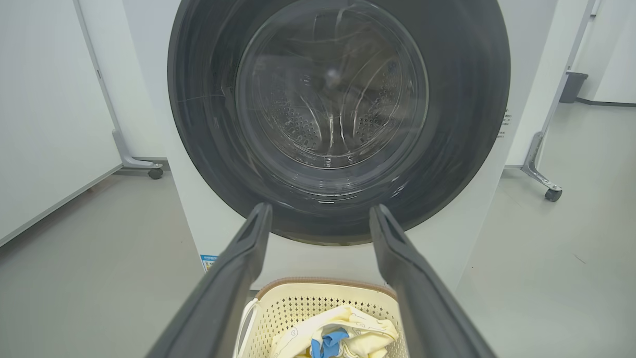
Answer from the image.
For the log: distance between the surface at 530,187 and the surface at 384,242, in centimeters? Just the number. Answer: 129.8
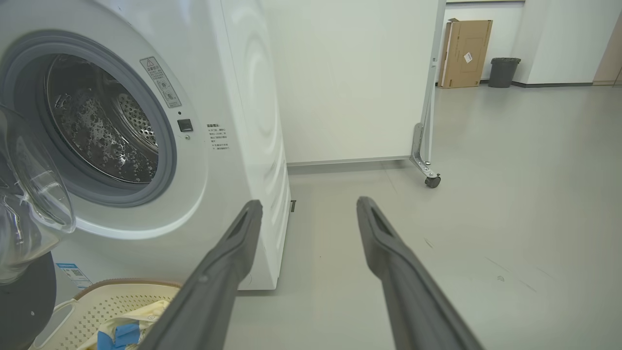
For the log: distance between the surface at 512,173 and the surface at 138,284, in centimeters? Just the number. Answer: 137.7
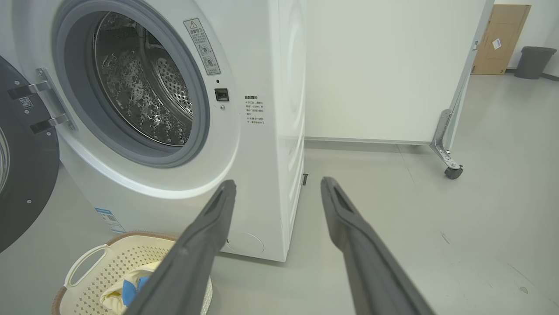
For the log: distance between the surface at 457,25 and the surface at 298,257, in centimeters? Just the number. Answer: 93.1
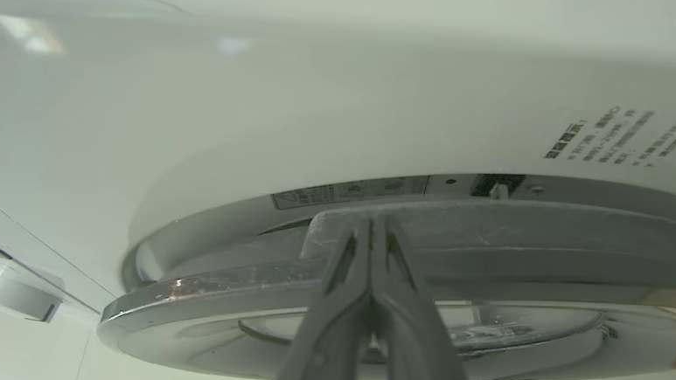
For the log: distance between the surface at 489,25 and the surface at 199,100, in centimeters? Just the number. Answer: 8.2
